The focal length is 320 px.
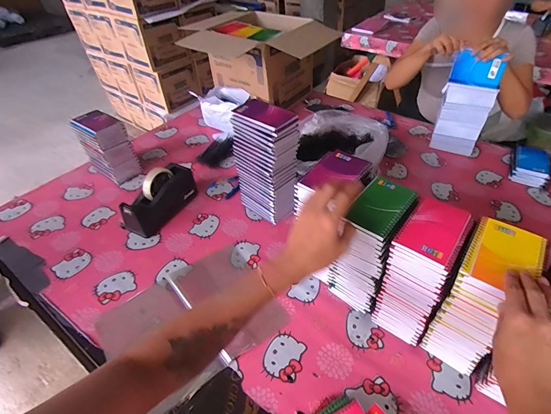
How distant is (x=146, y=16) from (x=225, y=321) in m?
2.373

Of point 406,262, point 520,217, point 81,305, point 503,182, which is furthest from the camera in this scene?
point 503,182

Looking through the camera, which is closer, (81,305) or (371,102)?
(81,305)

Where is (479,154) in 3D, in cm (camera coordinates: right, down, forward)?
(70.3, -17.9, 103.9)

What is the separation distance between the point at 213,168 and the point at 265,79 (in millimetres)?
375

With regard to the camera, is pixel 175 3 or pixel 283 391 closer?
pixel 283 391

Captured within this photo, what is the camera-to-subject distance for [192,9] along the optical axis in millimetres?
2424

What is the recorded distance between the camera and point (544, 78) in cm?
159.7

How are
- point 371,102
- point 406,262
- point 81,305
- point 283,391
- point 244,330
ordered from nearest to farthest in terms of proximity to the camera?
point 406,262 → point 283,391 → point 244,330 → point 81,305 → point 371,102

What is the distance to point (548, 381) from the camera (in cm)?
30.2

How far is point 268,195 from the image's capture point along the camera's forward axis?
0.784 meters

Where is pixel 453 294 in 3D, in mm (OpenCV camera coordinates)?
(271, 134, 464)

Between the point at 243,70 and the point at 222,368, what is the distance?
3.271ft

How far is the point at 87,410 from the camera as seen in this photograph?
30.0cm

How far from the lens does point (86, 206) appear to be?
37.57 inches

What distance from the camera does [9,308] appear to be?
184.9 cm

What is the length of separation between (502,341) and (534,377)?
4.4cm

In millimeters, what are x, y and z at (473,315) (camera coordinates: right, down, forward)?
(304, 166, 463)

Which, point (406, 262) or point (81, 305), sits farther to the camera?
point (81, 305)

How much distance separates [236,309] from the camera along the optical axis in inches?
15.95

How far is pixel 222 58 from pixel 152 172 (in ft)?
2.129

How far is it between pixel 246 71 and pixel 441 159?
76.2 centimetres

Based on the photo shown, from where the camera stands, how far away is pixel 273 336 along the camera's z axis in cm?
62.8
